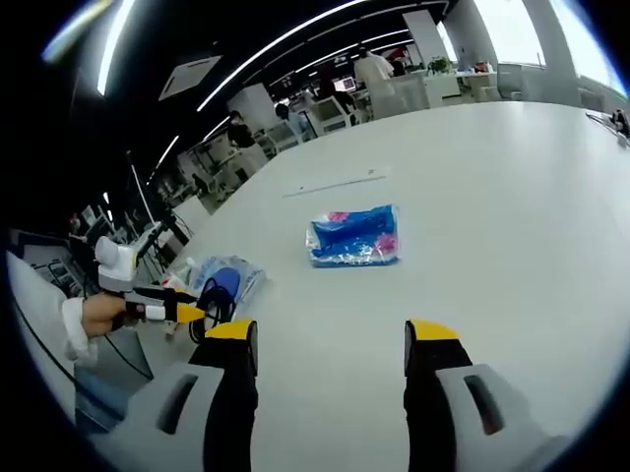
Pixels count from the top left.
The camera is 19.9 centimeters above the tabletop.
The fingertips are 8.4 centimeters off the tabletop.
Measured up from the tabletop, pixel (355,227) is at 2.6 centimeters.
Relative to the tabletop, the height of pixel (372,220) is 3.2 centimeters.
